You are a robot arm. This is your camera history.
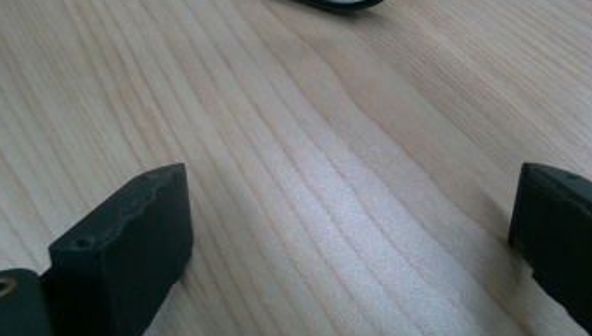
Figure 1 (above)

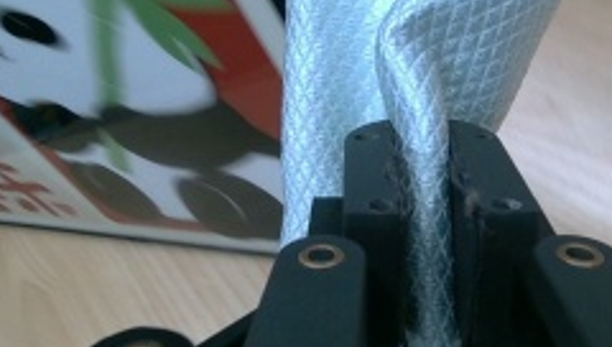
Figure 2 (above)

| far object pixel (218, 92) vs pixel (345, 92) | pixel (218, 92) |
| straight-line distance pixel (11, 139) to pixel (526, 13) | 21.7 cm |
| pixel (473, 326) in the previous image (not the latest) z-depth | 8.8 cm |
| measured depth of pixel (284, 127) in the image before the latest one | 11.6 cm |
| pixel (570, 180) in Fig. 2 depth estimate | 18.4 cm |
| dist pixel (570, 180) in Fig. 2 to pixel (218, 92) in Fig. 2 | 12.1 cm |
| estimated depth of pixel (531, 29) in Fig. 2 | 9.3 cm |
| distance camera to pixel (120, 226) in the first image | 5.8 cm |
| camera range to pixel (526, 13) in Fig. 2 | 9.1 cm |
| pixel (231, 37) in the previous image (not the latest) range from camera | 13.5 cm |
